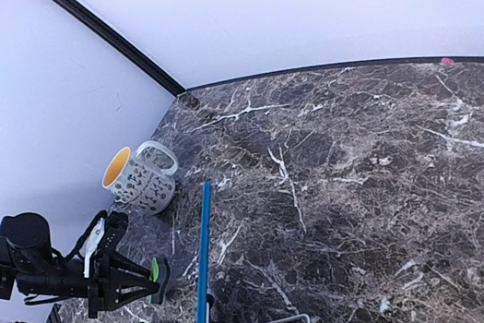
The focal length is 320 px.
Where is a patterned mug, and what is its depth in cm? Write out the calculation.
Position in the image: (143, 185)
Endpoints: (132, 202), (155, 141)
Apparent size = √((155 − 132)² + (202 − 141)²) = 65 px
Physical size ≈ 11.8 cm
Distance = focal length × physical size / apparent size = 320 × 11.8 / 65 = 58.1 cm
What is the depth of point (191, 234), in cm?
50.9
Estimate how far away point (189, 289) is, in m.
0.451
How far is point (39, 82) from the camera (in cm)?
66.5
